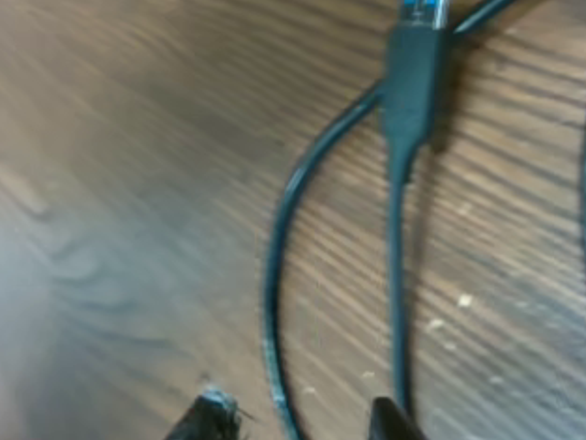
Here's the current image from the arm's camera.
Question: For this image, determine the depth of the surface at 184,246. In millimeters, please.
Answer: 237 mm

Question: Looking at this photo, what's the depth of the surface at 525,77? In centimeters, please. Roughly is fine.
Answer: 14 cm

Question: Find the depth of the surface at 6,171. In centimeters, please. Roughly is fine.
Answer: 38 cm

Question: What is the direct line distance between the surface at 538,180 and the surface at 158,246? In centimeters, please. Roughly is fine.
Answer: 16 cm

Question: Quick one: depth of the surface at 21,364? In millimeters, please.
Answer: 355 mm

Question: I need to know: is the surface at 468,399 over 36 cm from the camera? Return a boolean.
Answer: false

